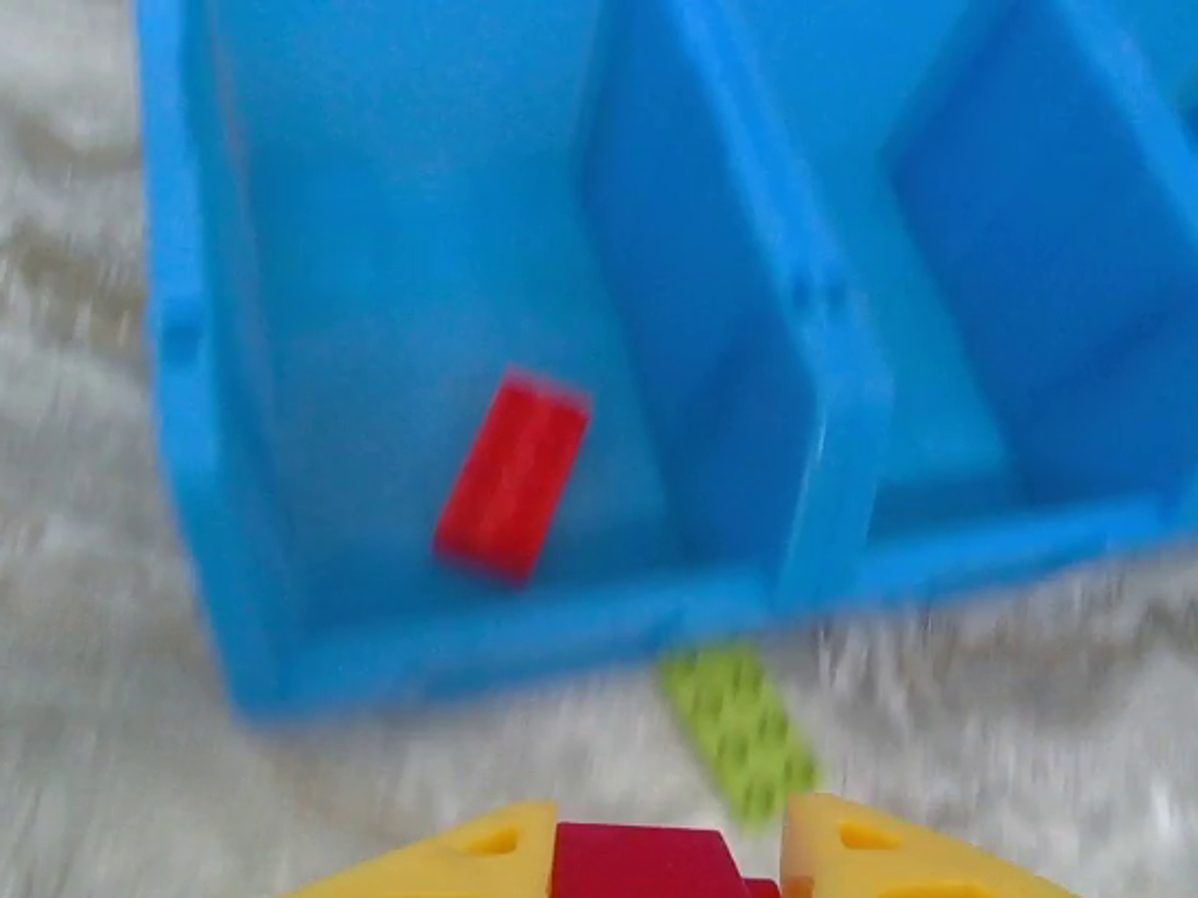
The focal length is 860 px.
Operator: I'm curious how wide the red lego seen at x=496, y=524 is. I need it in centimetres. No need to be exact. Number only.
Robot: 3
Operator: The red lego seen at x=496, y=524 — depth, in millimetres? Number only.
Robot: 265
